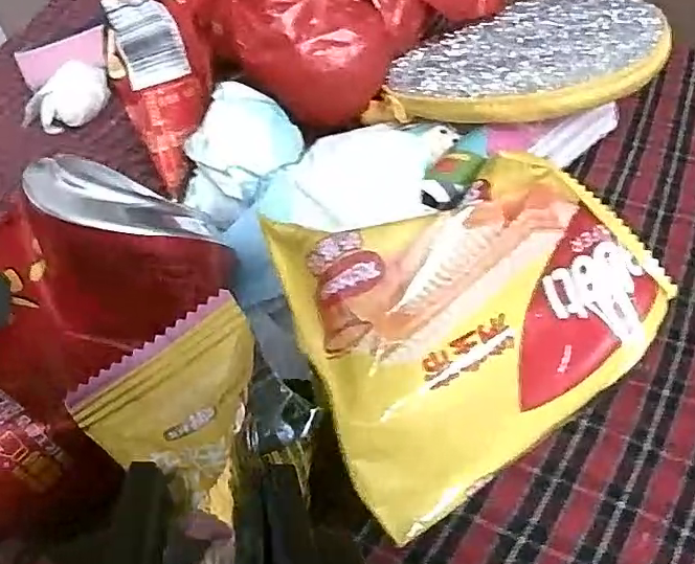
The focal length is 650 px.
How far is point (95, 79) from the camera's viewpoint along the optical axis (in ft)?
1.059

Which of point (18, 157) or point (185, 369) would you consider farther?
point (18, 157)

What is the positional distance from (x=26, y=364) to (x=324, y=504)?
0.082 m

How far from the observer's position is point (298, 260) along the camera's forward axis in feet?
0.453

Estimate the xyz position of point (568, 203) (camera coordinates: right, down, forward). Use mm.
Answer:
(52, -18, 144)

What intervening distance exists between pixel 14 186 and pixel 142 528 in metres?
0.264

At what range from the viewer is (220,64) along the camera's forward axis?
217 mm

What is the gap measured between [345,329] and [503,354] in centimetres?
3.2

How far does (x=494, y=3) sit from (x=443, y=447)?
17.9 centimetres

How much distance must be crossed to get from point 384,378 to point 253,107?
103mm

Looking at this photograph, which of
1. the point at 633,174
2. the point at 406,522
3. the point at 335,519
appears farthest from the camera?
the point at 633,174

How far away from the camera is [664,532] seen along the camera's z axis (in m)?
0.126

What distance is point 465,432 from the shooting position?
0.122m

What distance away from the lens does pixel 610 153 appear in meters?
0.217

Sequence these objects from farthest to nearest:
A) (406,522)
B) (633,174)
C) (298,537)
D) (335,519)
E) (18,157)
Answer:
(18,157) > (633,174) > (335,519) > (406,522) > (298,537)

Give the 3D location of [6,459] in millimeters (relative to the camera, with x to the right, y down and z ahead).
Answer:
(-82, 44, 136)

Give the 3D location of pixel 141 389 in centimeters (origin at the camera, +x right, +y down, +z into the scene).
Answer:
(-4.1, 2.2, 12.4)

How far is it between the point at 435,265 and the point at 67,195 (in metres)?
0.091

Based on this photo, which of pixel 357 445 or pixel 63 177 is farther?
pixel 63 177

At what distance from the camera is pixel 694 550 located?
0.121 meters

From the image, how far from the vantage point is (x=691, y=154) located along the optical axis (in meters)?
0.208

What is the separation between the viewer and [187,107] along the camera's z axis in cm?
19.5

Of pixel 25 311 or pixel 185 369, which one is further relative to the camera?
pixel 25 311
